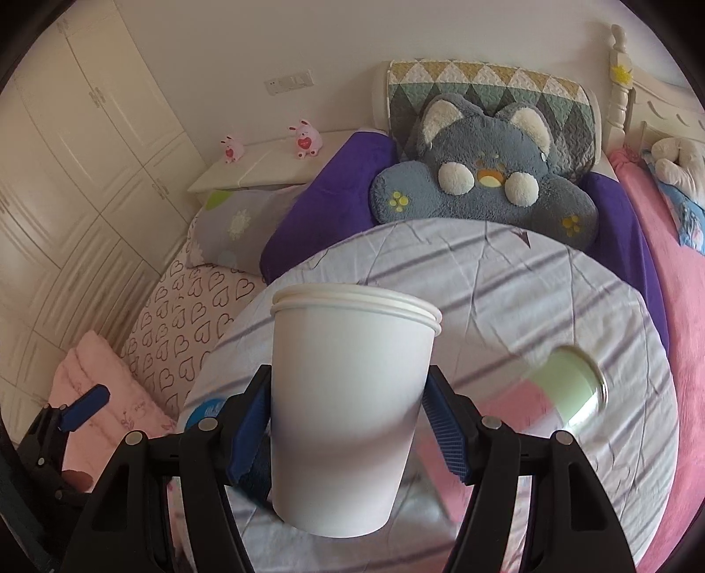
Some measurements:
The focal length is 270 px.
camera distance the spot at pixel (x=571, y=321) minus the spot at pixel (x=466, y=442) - 12.5cm
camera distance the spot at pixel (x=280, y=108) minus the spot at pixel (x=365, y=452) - 94.7cm
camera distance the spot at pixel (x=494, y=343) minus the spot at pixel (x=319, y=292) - 12.6cm
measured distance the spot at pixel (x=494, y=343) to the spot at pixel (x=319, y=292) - 18.7cm
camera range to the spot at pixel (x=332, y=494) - 7.6cm
